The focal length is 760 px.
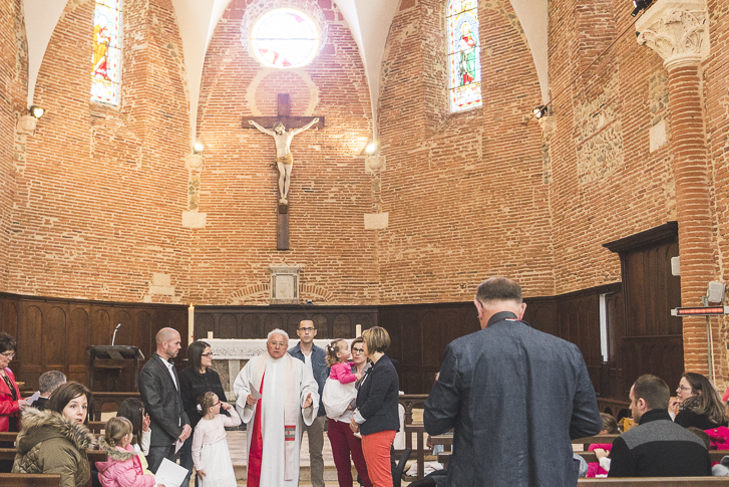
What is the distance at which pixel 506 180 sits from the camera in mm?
15196

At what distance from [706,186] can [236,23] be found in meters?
11.5

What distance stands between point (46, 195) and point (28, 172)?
1.78 ft

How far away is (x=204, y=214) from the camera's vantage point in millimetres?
16546

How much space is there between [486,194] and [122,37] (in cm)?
835

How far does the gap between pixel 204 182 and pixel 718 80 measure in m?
10.9

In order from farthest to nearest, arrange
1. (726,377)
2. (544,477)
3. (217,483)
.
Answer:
1. (726,377)
2. (217,483)
3. (544,477)

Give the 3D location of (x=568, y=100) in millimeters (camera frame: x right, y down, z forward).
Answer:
(3495, -2465, 13679)

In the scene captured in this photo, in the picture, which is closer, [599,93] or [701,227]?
[701,227]

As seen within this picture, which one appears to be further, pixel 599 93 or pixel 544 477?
pixel 599 93

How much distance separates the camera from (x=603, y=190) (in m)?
12.3

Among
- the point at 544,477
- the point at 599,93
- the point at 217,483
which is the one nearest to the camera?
the point at 544,477

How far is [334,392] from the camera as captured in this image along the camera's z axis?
6505 millimetres

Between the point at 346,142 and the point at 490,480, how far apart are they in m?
14.5

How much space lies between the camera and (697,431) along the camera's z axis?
502 cm

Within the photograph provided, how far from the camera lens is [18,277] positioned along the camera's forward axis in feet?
44.5

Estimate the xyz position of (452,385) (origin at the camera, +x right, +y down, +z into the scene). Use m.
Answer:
(0.35, 0.57, 3.13)

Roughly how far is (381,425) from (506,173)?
1011cm

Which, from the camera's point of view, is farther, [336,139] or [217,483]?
[336,139]

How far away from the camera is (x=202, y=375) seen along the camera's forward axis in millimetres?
6456

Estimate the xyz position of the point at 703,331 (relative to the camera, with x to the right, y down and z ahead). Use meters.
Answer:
(3.64, 0.96, 8.65)

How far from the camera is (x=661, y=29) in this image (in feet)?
29.7

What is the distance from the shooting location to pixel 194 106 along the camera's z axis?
55.0ft
